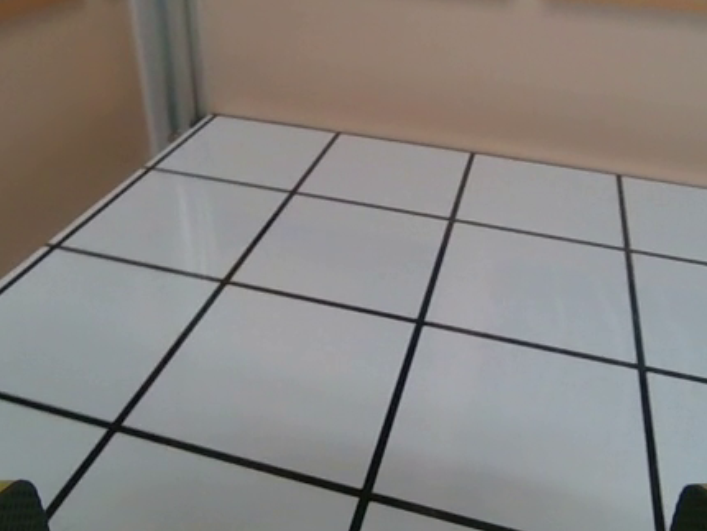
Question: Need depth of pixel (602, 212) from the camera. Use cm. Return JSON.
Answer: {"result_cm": 40.2}

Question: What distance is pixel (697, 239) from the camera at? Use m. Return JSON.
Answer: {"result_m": 0.380}

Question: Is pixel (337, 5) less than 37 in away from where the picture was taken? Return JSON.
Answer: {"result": true}

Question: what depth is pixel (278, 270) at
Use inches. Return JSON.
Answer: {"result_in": 13.4}

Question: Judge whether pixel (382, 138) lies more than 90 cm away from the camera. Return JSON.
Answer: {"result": false}

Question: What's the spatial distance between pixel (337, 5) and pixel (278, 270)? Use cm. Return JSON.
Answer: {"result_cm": 23.5}

